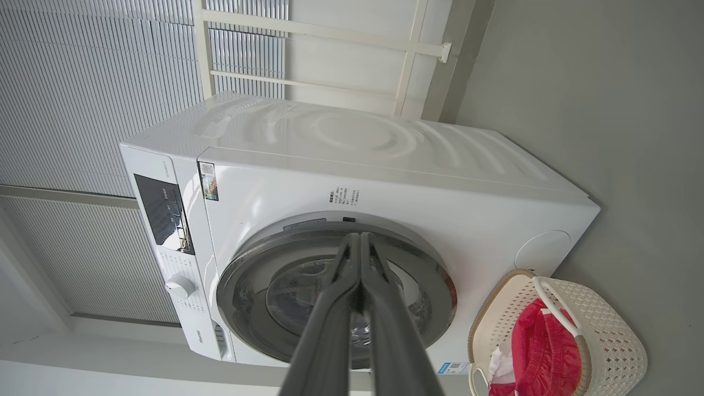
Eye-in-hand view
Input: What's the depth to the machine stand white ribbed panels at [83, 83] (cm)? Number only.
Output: 125.1
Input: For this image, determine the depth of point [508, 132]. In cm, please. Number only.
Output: 76.8
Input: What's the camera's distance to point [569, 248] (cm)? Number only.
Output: 50.2
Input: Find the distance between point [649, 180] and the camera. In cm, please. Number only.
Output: 40.0
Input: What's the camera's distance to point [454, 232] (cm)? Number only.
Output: 47.3
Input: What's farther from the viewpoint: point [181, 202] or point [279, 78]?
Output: point [279, 78]
